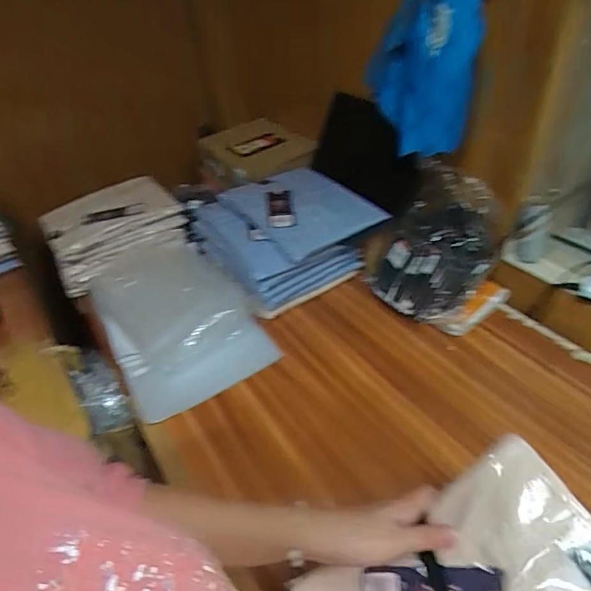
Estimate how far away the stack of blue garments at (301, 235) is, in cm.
86.8
